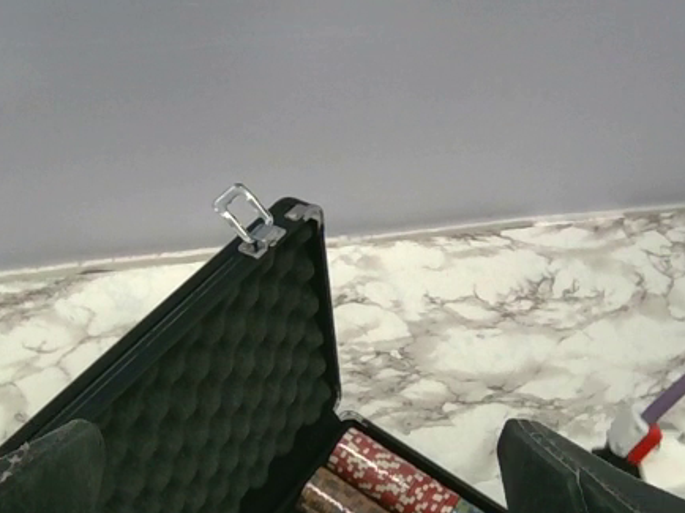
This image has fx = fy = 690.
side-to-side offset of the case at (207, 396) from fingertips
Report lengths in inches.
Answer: 2.8 inches left
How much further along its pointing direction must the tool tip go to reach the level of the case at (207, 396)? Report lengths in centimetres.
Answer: 16.8 centimetres
